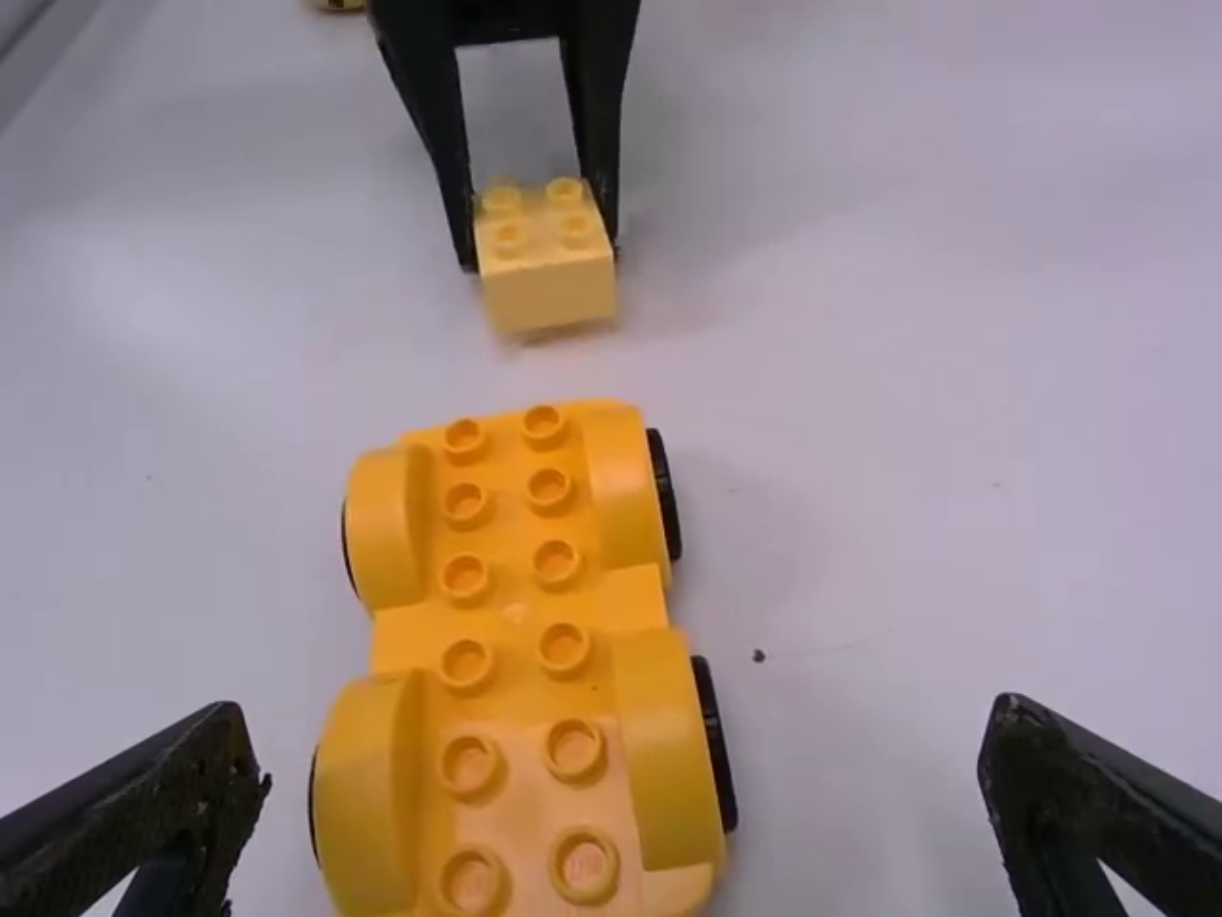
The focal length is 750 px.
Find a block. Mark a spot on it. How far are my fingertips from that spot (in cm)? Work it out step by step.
Where the fingertips would meet: pixel (618, 742), depth ≈ 9.5 cm
Block: pixel (545, 253), depth ≈ 17.8 cm
Ahead = object depth - fingertip depth = 17.8 - 9.5 = 8.3 cm
Right of the fingertips ≈ -1.7 cm
Down from the fingertips ≈ -8.6 cm
Distance = √(ahead² + right² + down²) = √(8.3² + (-1.7)² + (-8.6)²) = 12.1 cm
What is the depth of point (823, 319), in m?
0.191
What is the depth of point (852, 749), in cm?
12.8
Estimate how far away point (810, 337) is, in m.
0.188
